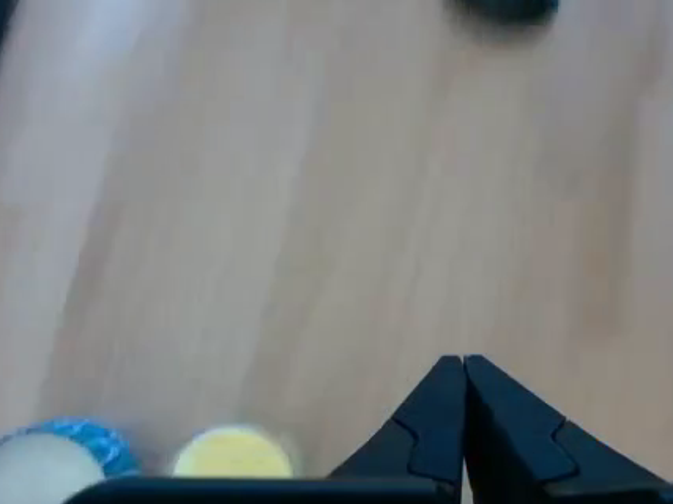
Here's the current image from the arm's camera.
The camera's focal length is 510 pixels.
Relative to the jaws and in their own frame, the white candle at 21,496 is 155 mm to the left, 81 mm down and 52 mm forward.
